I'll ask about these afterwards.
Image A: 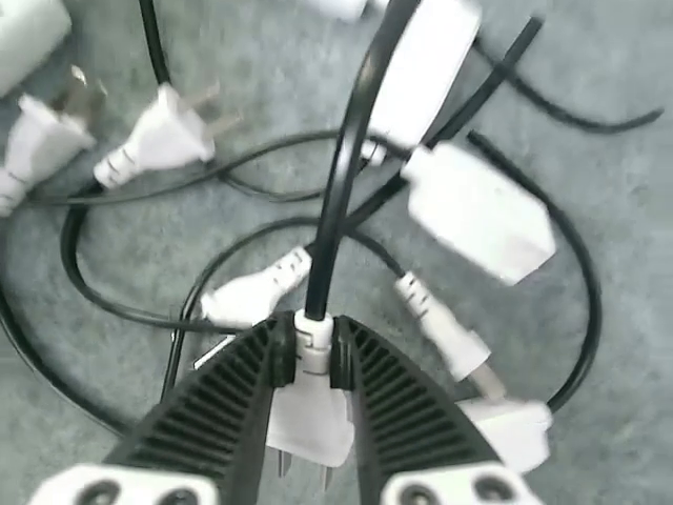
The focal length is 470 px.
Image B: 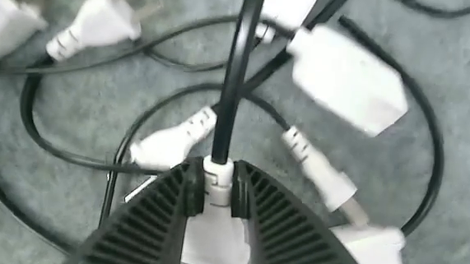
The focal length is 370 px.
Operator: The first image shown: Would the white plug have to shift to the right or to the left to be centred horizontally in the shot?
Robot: left
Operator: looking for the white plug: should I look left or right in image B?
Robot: right
